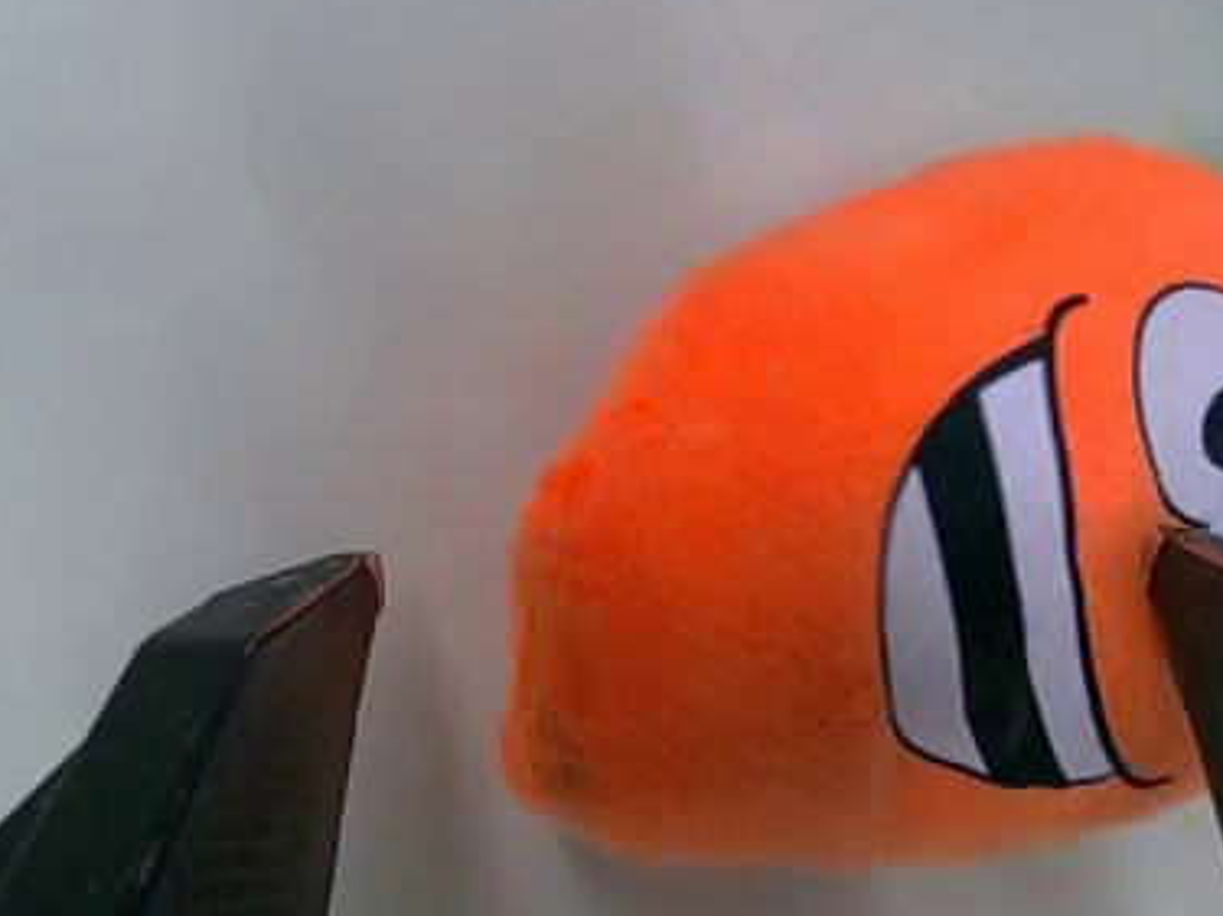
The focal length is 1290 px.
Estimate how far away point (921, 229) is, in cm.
11.5
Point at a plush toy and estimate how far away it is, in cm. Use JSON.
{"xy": [839, 546], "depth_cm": 10.2}
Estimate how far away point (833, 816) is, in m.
0.108
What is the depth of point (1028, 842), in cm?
11.2
